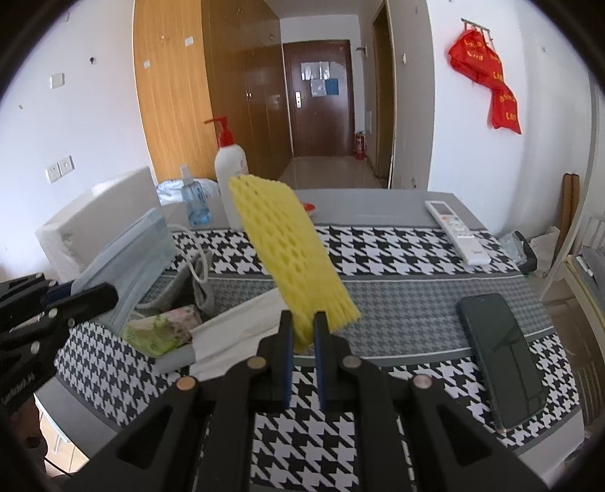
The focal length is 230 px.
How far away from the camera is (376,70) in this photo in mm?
1834

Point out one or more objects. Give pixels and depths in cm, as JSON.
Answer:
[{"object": "worktop", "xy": [378, 212], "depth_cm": 41.0}]

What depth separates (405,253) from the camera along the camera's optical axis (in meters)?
0.310

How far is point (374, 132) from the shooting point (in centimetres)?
252.1

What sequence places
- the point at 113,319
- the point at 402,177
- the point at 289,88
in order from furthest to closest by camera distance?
the point at 289,88 → the point at 402,177 → the point at 113,319

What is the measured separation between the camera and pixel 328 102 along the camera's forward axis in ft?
9.857

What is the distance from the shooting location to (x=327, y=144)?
344.5 centimetres

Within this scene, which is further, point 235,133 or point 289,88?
point 289,88

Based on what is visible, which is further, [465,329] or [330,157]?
[330,157]

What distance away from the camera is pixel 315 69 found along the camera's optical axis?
8.770ft

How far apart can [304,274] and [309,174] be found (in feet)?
9.628

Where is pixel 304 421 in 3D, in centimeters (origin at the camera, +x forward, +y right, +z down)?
(15.4, 0.2, 13.3)

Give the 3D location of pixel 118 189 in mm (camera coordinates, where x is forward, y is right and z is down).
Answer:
(217, -237, -88)

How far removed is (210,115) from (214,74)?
0.309 m

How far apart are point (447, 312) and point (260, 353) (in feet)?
0.741

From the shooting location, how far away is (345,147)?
3.441m

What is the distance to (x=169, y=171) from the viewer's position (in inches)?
54.71

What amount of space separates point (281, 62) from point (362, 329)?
3819 millimetres
